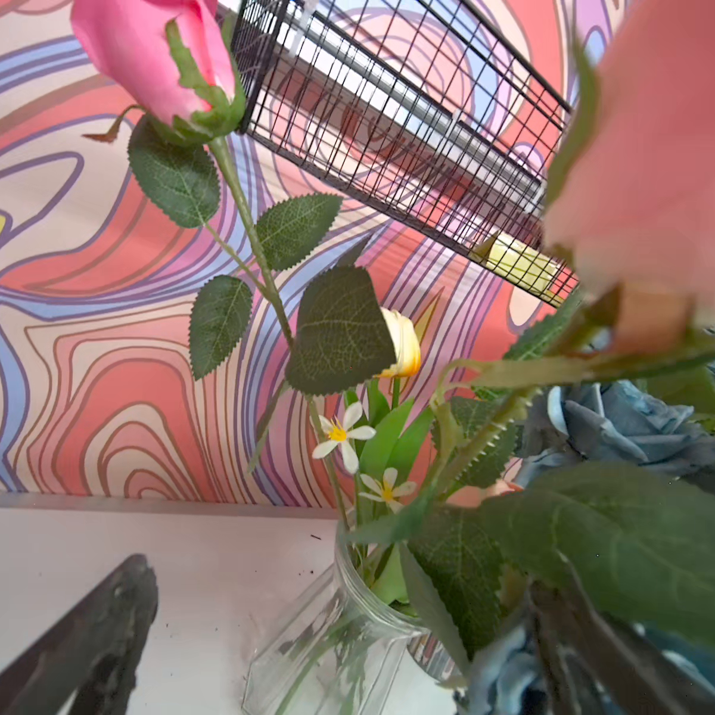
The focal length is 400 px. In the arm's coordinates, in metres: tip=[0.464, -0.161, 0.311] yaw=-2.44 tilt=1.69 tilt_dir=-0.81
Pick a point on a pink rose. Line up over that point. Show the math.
Pink rose: at (120, 28)
Going straight down, the gripper lands: below the image
Gap right in the image ≈ -0.123 m
Gap up in the image ≈ 0.090 m
Image right, in the arm's axes = (cos(yaw), sin(yaw)) = (cos(-2.44), sin(-2.44)) = (-0.764, -0.645)
Image up, in the arm's axes = (-sin(yaw), cos(yaw)) = (0.645, -0.764)
Move = gap right × image right + gap up × image up = -0.123 × (-0.764, -0.645) + 0.090 × (0.645, -0.764) = (0.152, 0.011) m
Target = tip + move = (0.464, -0.161) + (0.152, 0.011) = (0.616, -0.150) m
Length of the move = √(0.152² + 0.011²) = 0.152 m
Lined up before the move (within 0.02 m)? 0.152 ≥ 0.02, so no
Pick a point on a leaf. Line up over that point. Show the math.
Leaf: at (223, 304)
Going straight down, the gripper lands: below the image
Gap right in the image ≈ -0.064 m
Gap up in the image ≈ 0.117 m
Image right, in the arm's axes = (cos(yaw), sin(yaw)) = (cos(-2.44), sin(-2.44)) = (-0.764, -0.645)
Image up, in the arm's axes = (-sin(yaw), cos(yaw)) = (0.645, -0.764)
Move = gap right × image right + gap up × image up = -0.064 × (-0.764, -0.645) + 0.117 × (0.645, -0.764) = (0.124, -0.048) m
Target = tip + move = (0.464, -0.161) + (0.124, -0.048) = (0.588, -0.209) m
Length of the move = √(0.124² + (-0.048)²) = 0.133 m
Lined up before the move (within 0.02 m)? 0.133 ≥ 0.02, so no
